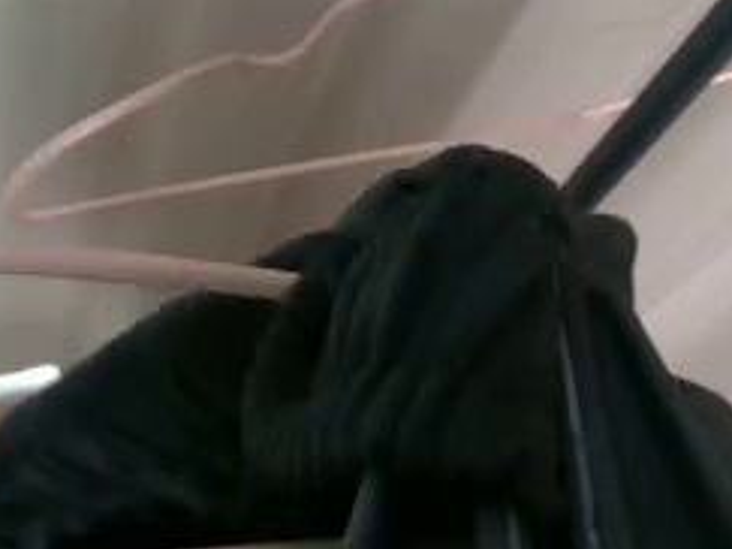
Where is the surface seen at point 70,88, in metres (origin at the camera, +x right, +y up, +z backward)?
(-0.255, 0.160, -0.872)

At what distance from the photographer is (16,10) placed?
0.81m

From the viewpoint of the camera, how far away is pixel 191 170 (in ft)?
3.01

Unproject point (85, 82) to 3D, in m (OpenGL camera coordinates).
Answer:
(-0.239, 0.164, -0.862)

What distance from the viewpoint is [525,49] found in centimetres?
69.7

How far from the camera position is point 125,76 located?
0.84 metres

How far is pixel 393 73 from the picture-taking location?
754 mm

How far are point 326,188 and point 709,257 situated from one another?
337 mm

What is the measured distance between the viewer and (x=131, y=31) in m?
0.80

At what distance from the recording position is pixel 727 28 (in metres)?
0.37

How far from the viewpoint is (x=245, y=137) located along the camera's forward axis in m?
0.86

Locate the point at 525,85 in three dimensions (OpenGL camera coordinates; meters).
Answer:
(0.120, 0.139, -0.719)

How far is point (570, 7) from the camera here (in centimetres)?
66.0

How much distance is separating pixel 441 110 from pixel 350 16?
10.1 cm
